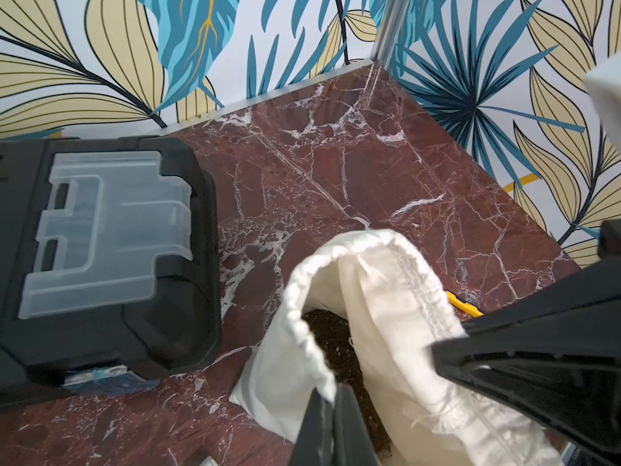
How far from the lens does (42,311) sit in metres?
0.205

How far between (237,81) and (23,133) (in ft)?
1.061

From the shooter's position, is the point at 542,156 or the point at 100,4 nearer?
the point at 100,4

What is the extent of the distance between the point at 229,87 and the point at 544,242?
0.662 meters

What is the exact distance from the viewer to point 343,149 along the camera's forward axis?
0.556 meters

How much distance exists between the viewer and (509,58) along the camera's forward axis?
0.509 m

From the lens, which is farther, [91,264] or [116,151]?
[116,151]

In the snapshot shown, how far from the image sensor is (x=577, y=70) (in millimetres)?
437

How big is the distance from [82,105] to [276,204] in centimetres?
30.5

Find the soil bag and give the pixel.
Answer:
(392, 298)

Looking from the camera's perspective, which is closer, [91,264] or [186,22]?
[91,264]

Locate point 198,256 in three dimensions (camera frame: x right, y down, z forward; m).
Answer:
(-0.101, 0.021, 0.272)

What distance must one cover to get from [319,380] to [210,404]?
12.61 inches

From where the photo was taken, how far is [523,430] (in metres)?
0.125

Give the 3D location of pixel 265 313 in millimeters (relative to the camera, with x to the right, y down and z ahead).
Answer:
(-60, 103, 402)

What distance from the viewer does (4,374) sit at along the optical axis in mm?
197

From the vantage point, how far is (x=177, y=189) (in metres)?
0.259

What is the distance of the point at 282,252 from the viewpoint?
0.444 m

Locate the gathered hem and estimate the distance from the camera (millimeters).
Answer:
[297,289], 98 millimeters
